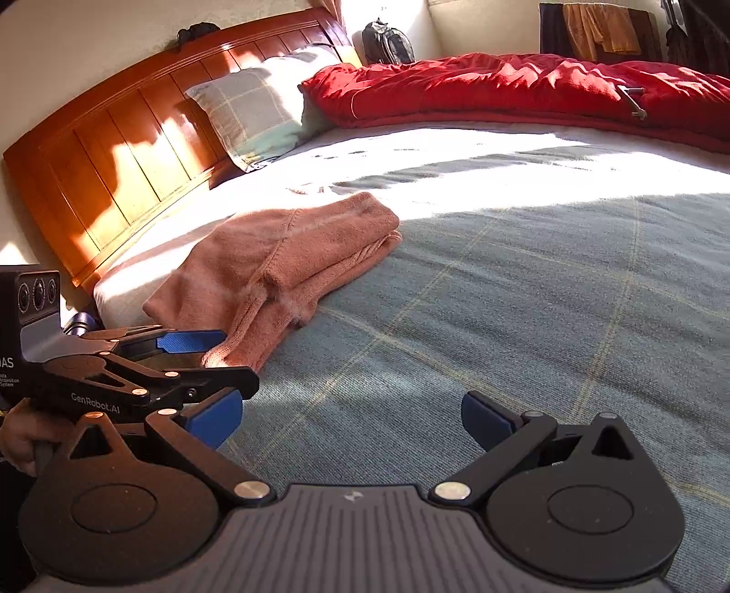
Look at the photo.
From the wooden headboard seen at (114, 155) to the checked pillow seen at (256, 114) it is 47.0 cm.
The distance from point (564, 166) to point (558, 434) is 48.2 cm.
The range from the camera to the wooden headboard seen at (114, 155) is 75.6 cm.
